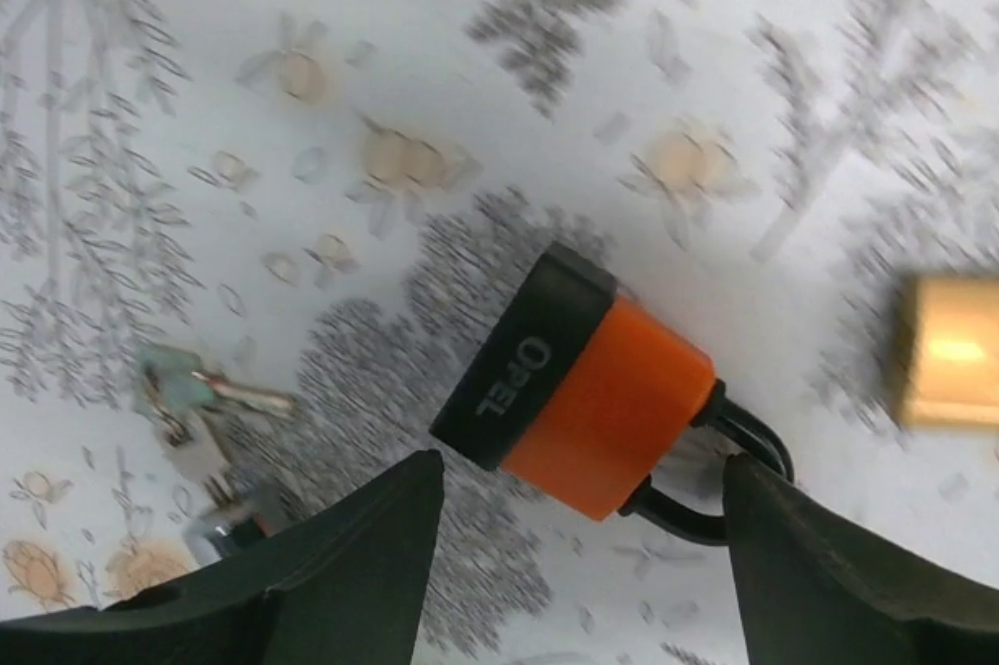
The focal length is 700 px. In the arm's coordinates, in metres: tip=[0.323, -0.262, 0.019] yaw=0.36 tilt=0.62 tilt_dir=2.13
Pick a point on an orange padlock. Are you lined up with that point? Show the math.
Orange padlock: pixel (593, 405)
Spot straight below the gripper: (583, 464)
Offset right in the picture ~ 0.003 m
Offset up in the picture ~ 0.017 m
Picture right, in the arm's axes = (cos(yaw), sin(yaw)) = (cos(0.36), sin(0.36)) = (0.936, 0.352)
Picture up, in the arm's axes = (-sin(yaw), cos(yaw)) = (-0.352, 0.936)
Move = offset right * picture right + offset up * picture up = 0.003 * (0.936, 0.352) + 0.017 * (-0.352, 0.936) = (-0.003, 0.017) m
Goal = tip + move = (0.323, -0.262) + (-0.003, 0.017) = (0.320, -0.245) m
Length of the move = sqrt((-0.003)**2 + 0.017**2) = 0.017 m
Lined up (within 0.02 m)? 0.017 < 0.02, so yes
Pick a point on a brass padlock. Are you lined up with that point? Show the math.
Brass padlock: pixel (983, 350)
Spot straight below the gripper: (583, 464)
Offset right in the picture ~ 0.075 m
Offset up in the picture ~ 0.028 m
Picture right, in the arm's axes = (cos(yaw), sin(yaw)) = (cos(0.36), sin(0.36)) = (0.936, 0.352)
Picture up, in the arm's axes = (-sin(yaw), cos(yaw)) = (-0.352, 0.936)
Move = offset right * picture right + offset up * picture up = 0.075 * (0.936, 0.352) + 0.028 * (-0.352, 0.936) = (0.060, 0.053) m
Goal = tip + move = (0.323, -0.262) + (0.060, 0.053) = (0.383, -0.209) m
Length of the move = sqrt(0.060**2 + 0.053**2) = 0.080 m
Lined up (within 0.02 m)? 0.080 >= 0.02, so no
